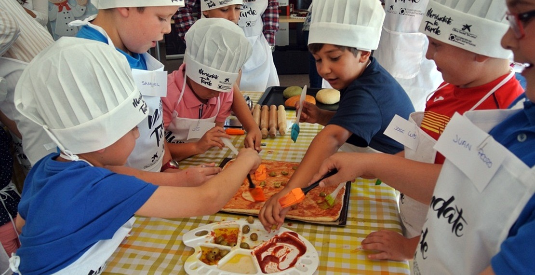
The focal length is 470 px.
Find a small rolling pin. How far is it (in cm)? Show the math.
Position in the image: (264, 121)
Edges: (263, 138), (265, 104)
Span in the image = √((265 - 263)² + (138 - 104)²) = 34 px
Actual span ≈ 14.0 cm
Depth = focal length × actual span / span in the image = 470 × 14.0 / 34 = 193.5 cm
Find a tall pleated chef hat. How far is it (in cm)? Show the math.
Position in the image: (81, 94)
Edges: (23, 72), (141, 119)
Span in the image = √((141 - 23)² + (119 - 72)²) = 127 px
Actual span ≈ 28.1 cm
Depth = focal length × actual span / span in the image = 470 × 28.1 / 127 = 104.0 cm
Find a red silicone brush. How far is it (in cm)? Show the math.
Position in the image: (301, 192)
Edges: (280, 205), (337, 170)
Span in the image = √((337 - 280)² + (205 - 170)²) = 67 px
Actual span ≈ 17.7 cm
Depth = focal length × actual span / span in the image = 470 × 17.7 / 67 = 124.2 cm
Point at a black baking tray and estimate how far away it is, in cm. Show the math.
Position in the image: (336, 222)
Edges: (219, 166), (346, 213)
Span in the image = √((346 - 219)² + (213 - 166)²) = 135 px
Actual span ≈ 38.6 cm
Depth = focal length × actual span / span in the image = 470 × 38.6 / 135 = 134.4 cm
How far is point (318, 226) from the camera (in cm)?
128.7
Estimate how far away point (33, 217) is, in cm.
99.8
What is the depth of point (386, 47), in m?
2.776
